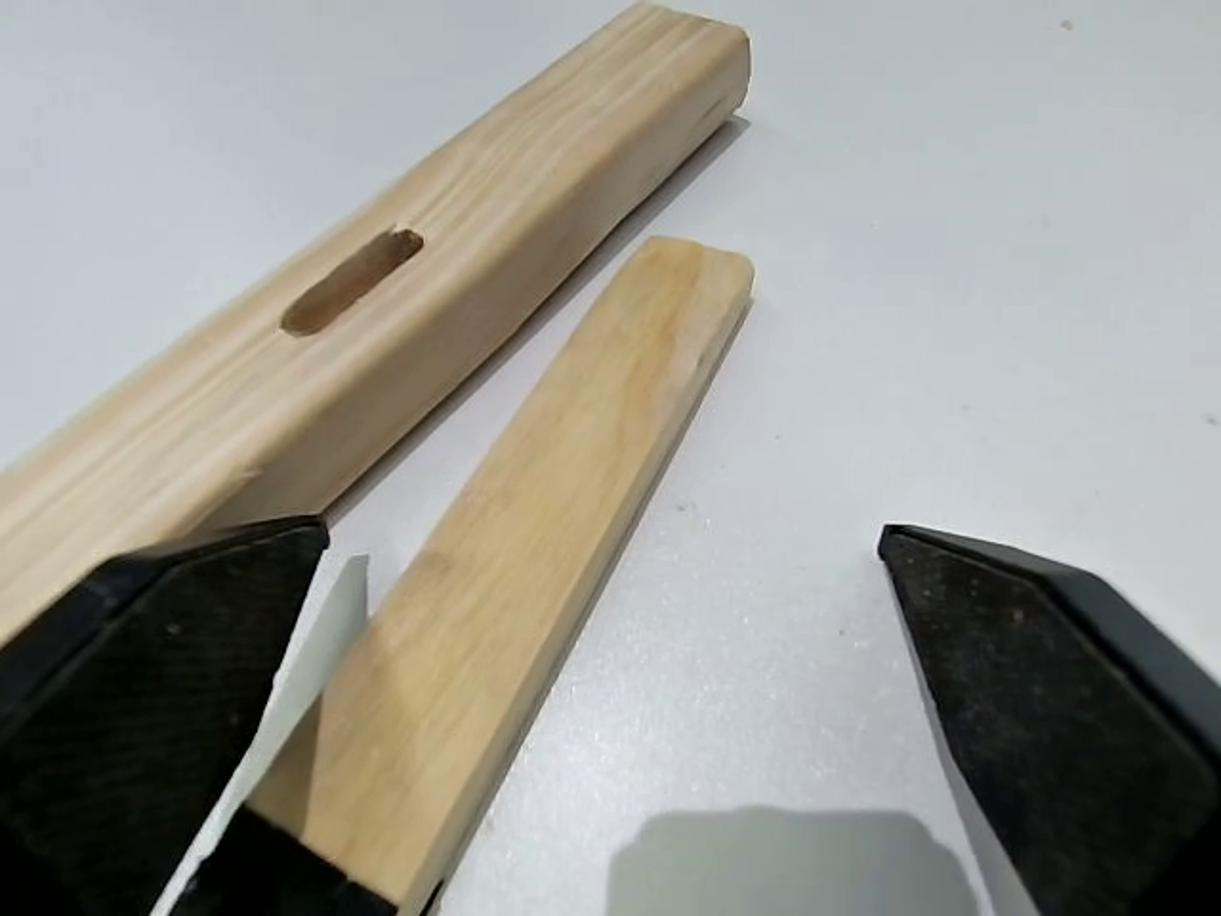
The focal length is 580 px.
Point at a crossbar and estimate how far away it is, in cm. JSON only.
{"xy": [537, 575], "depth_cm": 9.5}
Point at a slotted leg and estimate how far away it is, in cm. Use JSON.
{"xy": [384, 365], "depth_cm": 10.8}
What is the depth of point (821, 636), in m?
0.101
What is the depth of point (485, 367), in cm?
13.3
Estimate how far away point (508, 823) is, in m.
0.089
